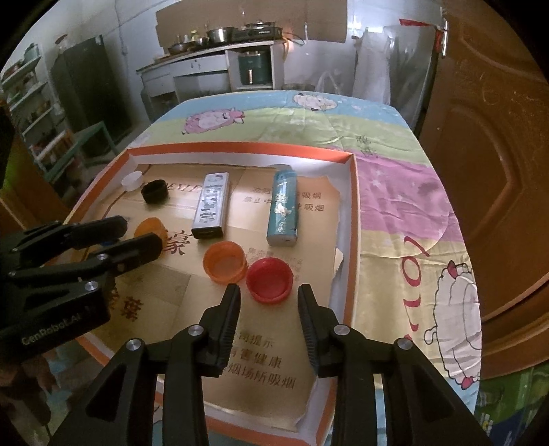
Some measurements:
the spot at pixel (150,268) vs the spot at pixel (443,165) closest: the spot at pixel (150,268)
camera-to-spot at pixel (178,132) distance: 0.315 metres
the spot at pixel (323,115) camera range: 0.309 metres
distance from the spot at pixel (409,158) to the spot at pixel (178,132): 0.371 metres
